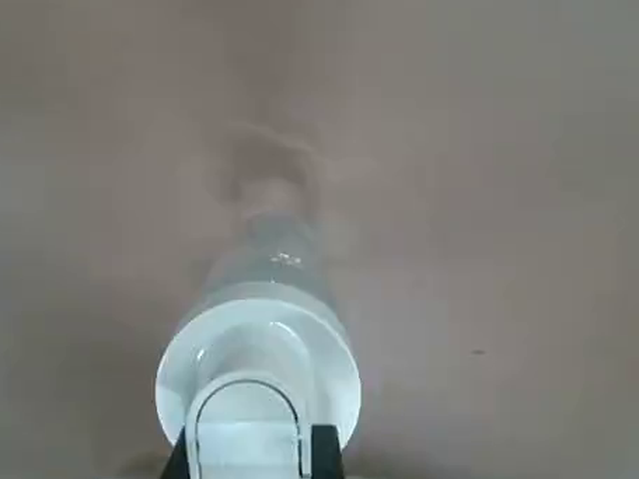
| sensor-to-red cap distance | Red cap not visible |
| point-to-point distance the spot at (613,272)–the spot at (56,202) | 0.430 m |
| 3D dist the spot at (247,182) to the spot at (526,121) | 0.207 m |
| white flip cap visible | Yes |
